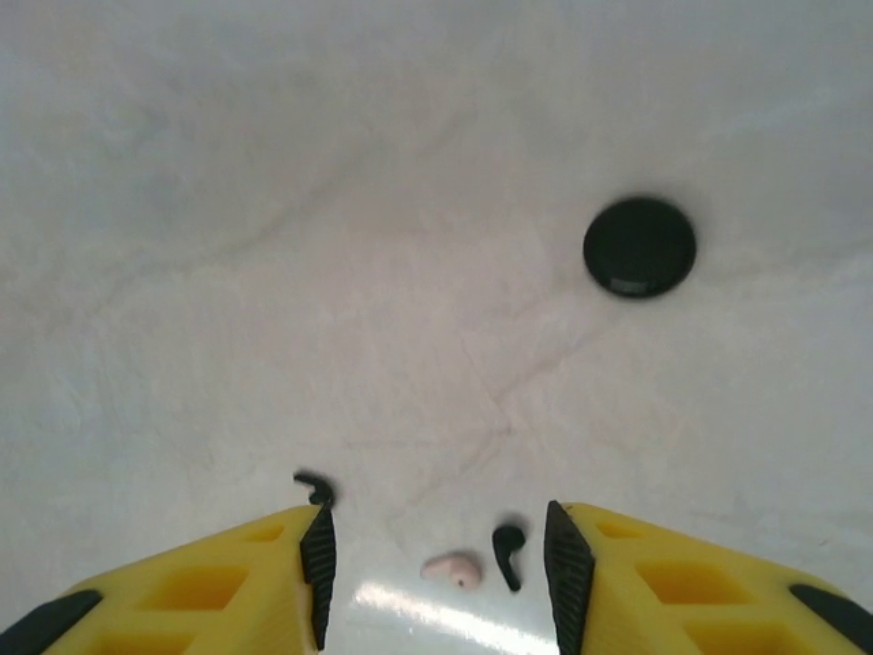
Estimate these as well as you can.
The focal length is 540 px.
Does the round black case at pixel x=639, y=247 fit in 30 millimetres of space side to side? No
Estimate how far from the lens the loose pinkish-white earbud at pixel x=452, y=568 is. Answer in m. 0.280 metres
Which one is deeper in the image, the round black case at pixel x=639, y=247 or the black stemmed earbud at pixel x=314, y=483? The black stemmed earbud
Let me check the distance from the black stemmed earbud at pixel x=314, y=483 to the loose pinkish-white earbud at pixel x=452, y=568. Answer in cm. 9.4 centimetres
